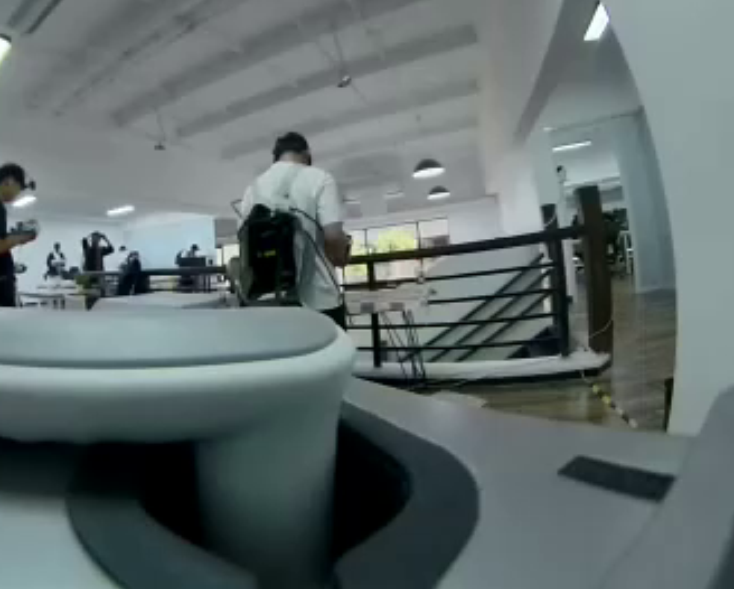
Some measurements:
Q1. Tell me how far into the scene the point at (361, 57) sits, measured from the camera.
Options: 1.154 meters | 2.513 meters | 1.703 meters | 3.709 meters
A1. 3.709 meters

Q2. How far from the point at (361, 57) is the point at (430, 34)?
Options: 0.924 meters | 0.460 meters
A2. 0.924 meters

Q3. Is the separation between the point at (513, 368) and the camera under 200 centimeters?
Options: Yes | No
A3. No

